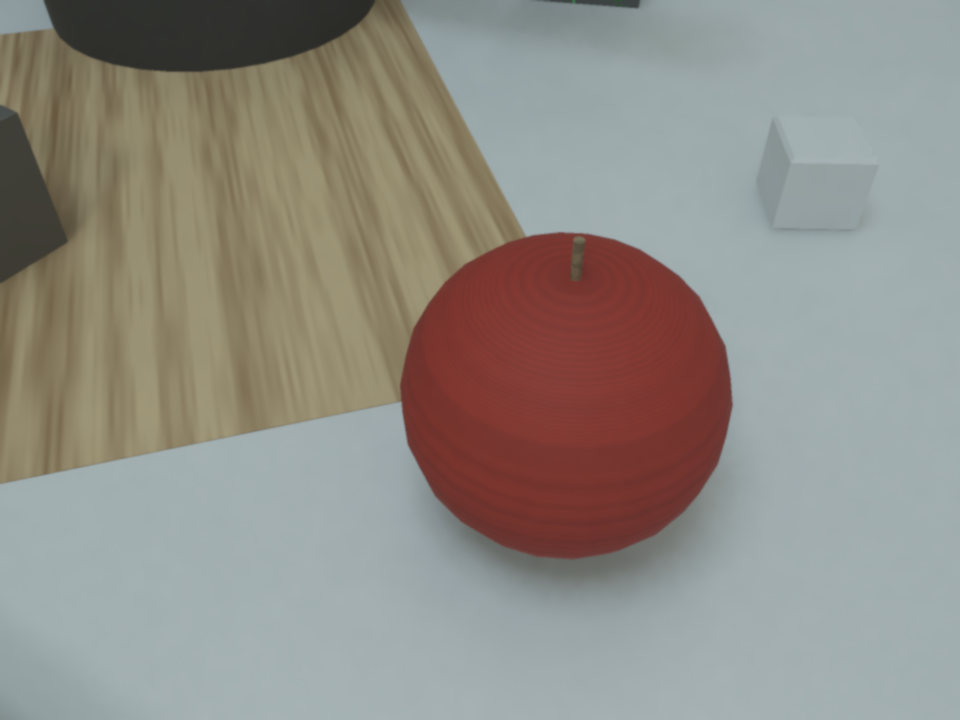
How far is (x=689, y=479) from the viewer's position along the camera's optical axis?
0.653 feet

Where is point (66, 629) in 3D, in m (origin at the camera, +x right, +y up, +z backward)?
(-0.100, -0.065, -0.219)

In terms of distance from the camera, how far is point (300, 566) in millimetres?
232

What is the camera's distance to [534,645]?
21.7cm

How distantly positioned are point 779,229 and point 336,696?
22.8cm

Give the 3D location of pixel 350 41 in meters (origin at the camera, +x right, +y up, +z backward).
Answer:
(-0.062, 0.154, -0.439)

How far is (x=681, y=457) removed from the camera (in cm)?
19.4

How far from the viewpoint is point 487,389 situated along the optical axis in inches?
7.48

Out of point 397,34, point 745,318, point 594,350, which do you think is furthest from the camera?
point 397,34

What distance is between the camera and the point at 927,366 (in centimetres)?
28.4

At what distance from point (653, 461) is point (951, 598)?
0.317 ft

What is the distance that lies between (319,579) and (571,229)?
164 mm

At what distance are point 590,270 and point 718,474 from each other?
85 mm

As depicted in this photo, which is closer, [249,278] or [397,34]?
[249,278]

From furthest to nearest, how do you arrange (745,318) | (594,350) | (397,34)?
(397,34) > (745,318) > (594,350)

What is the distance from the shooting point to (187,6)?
39.4cm

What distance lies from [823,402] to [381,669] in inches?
5.99

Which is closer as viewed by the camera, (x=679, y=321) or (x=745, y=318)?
(x=679, y=321)

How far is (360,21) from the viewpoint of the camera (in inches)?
17.87

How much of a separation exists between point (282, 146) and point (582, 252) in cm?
21.6

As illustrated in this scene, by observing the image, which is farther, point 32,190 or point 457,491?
point 32,190

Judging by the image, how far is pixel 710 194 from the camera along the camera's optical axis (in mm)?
350

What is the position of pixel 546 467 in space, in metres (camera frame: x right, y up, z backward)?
(0.014, -0.022, -0.188)
